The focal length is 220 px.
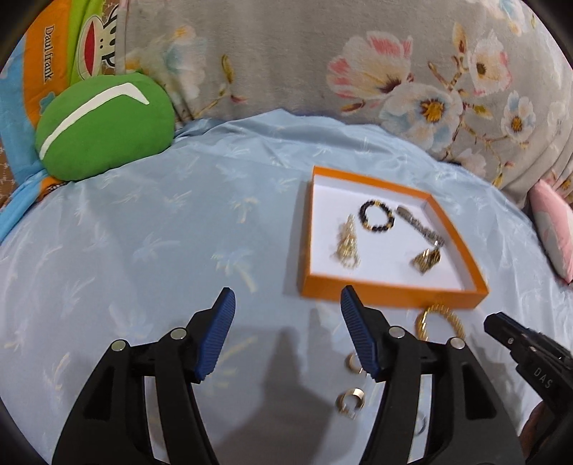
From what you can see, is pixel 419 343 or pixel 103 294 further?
pixel 103 294

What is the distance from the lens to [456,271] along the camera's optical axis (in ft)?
0.711

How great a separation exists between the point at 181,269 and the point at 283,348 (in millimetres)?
111

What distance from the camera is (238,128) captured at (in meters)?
0.427

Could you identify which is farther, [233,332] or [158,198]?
[158,198]

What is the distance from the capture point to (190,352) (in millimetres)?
69

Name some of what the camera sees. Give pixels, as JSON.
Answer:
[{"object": "green cushion", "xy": [104, 125]}]

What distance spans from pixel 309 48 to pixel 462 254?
1.481ft

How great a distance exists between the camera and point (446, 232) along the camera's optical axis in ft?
0.835

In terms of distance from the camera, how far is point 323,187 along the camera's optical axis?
0.322 meters

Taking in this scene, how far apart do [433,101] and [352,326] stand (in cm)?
52.9

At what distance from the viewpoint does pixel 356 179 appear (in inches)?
12.32

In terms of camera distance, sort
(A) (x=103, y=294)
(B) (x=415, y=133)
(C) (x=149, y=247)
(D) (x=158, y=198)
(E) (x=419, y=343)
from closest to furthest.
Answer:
(E) (x=419, y=343) < (A) (x=103, y=294) < (C) (x=149, y=247) < (D) (x=158, y=198) < (B) (x=415, y=133)

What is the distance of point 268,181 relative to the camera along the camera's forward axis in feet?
1.047

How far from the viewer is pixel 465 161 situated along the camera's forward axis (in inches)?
17.70

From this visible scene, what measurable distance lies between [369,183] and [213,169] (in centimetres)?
24.1

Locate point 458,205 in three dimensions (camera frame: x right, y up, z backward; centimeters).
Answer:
(34.9, 5.4, -34.4)

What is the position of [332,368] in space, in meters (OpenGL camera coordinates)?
(0.032, -0.094, -0.130)
